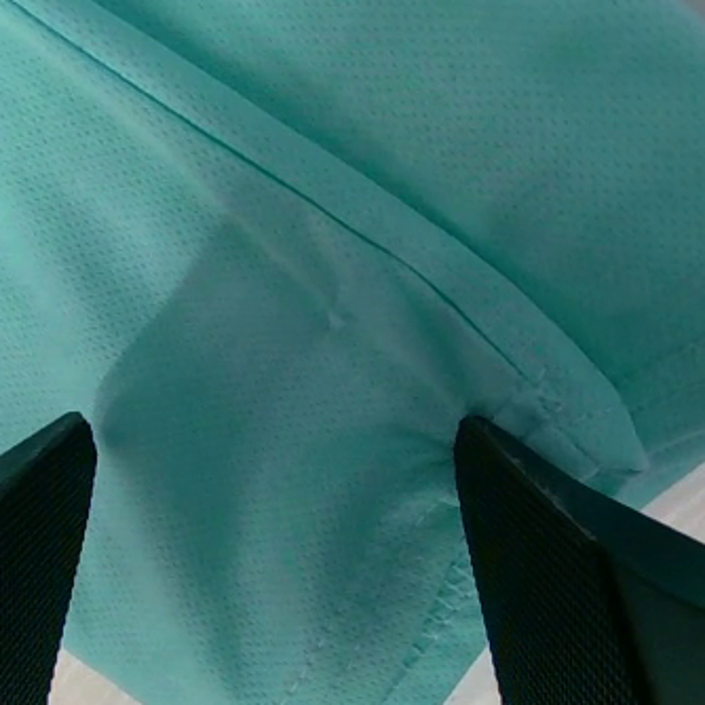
1. distance left right from fingers to the teal cloth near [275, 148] in centimeters?
Right: 0.1 cm.
2. Would the hand remain short of the teal cloth following a 4 cm forward move along its axis? Answer yes or no.
No.
